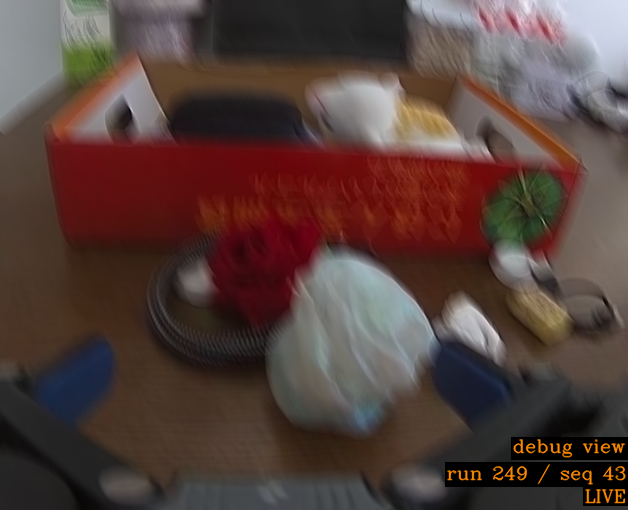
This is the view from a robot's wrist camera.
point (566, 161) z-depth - 0.298 m
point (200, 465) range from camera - 0.175 m
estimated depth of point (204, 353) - 0.213 m
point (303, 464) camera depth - 0.181 m
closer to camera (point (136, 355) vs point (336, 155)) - point (136, 355)
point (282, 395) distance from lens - 0.184 m
